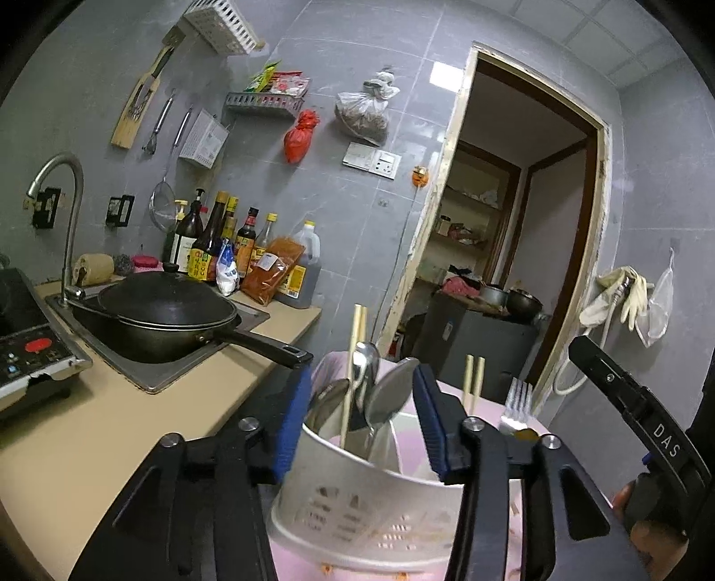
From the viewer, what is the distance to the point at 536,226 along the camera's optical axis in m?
1.549

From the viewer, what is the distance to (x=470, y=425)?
0.074 meters

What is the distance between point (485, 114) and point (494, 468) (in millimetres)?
2239

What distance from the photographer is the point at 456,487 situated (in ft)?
0.394

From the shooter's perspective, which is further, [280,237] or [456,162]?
[456,162]

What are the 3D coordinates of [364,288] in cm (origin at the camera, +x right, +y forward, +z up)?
(1.8, 86.8, 4.0)

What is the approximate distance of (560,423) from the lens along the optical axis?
2.745 ft

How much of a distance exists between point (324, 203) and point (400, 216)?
0.241m

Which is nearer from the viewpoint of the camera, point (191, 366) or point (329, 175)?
point (191, 366)

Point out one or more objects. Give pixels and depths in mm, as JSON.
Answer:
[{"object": "white perforated plastic utensil holder", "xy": [371, 483], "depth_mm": 125}]

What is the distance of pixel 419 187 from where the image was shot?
80.1 cm

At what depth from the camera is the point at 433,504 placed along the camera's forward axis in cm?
12.3

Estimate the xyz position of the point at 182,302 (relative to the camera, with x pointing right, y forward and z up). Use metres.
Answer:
(-0.310, 0.409, -0.001)

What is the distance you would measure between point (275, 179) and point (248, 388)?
0.711 m

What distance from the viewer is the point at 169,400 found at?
250mm

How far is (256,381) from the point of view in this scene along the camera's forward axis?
37.2 centimetres

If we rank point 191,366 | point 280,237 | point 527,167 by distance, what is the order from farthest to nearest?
point 527,167 → point 280,237 → point 191,366

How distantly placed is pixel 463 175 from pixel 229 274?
6.739 feet
